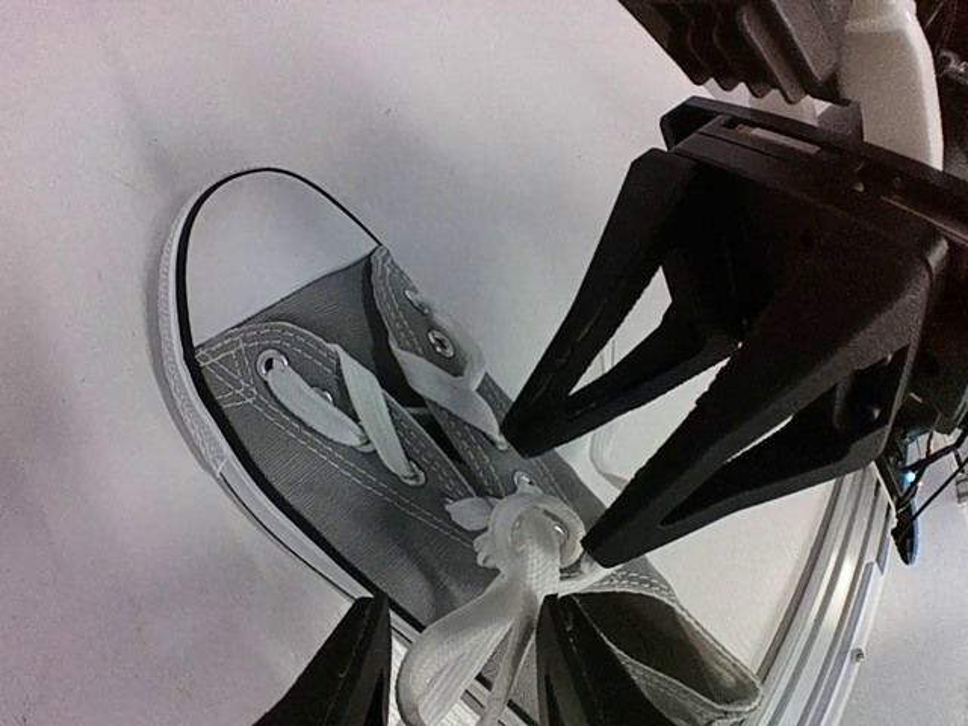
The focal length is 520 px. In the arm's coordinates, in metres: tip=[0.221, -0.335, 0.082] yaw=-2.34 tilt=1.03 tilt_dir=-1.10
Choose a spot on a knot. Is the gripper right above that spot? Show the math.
Knot: pixel (522, 533)
Spot straight below the gripper: (438, 613)
Gap right in the picture ≈ 0.014 m
Gap up in the picture ≈ 0.018 m
Picture right, in the arm's axes = (cos(yaw), sin(yaw)) = (cos(-2.34), sin(-2.34)) = (-0.696, -0.718)
Picture up, in the arm's axes = (-sin(yaw), cos(yaw)) = (0.718, -0.696)
Move = gap right · picture right + gap up · picture up = 0.014 · (-0.696, -0.718) + 0.018 · (0.718, -0.696) = (0.003, -0.023) m
New position = tip + move = (0.221, -0.335) + (0.003, -0.023) = (0.224, -0.358) m
Length of the move = √(0.003² + (-0.023)²) = 0.023 m
Lined up (within 0.02 m)? 0.023 ≥ 0.02, so no
